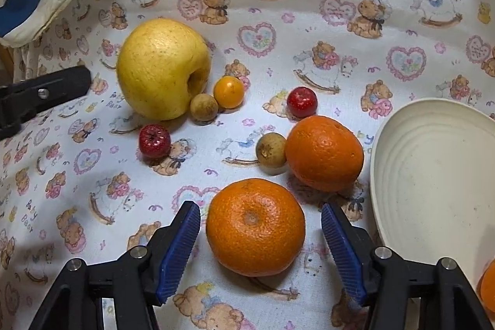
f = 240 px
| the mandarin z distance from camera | 3.9 inches |
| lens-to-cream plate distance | 5.6 inches |
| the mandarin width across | 1.8 inches |
